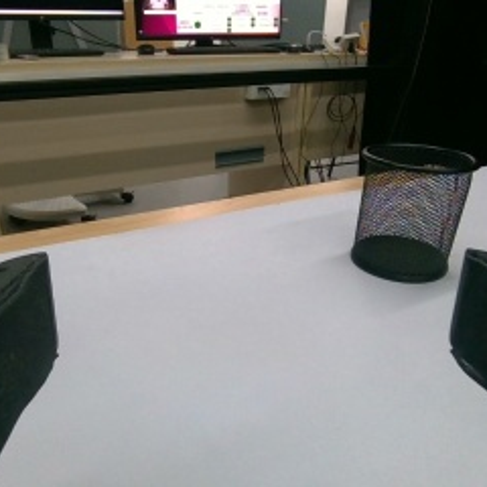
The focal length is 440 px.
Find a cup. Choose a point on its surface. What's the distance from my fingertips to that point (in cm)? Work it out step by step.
Where the fingertips would meet: at (245, 272), depth ~ 11.4 cm
Cup: at (414, 212), depth ~ 34.3 cm
Forward = object depth - fingertip depth = 34.3 - 11.4 = 22.9 cm
Right of the fingertips ~ 15.2 cm
Down from the fingertips ~ -3.2 cm
Distance = sqrt(forward**2 + right**2 + down**2) = sqrt(22.9**2 + 15.2**2 + (-3.2)**2) = 27.7 cm
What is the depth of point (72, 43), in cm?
183.7
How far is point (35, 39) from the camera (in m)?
1.682
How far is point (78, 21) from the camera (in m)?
1.828
